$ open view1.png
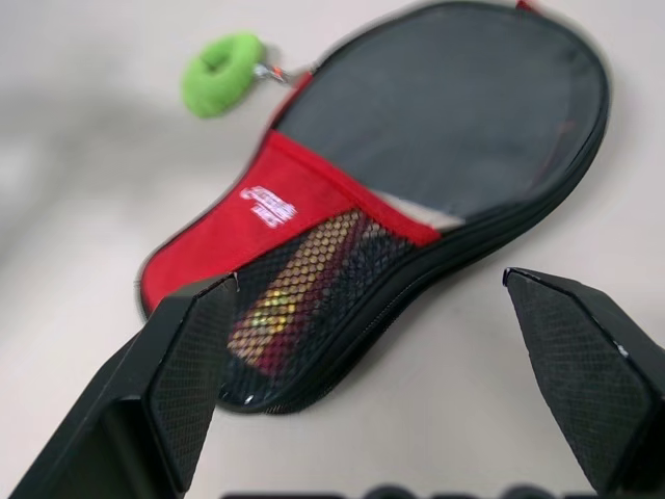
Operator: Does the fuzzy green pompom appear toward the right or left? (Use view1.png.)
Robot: left
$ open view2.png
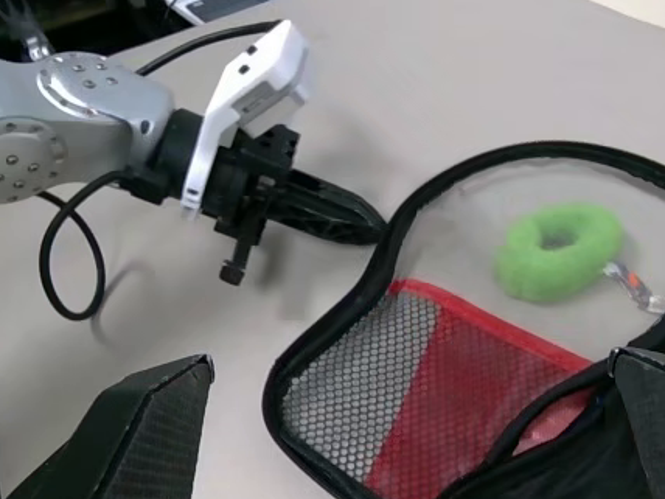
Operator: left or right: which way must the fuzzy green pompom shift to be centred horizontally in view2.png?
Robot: left
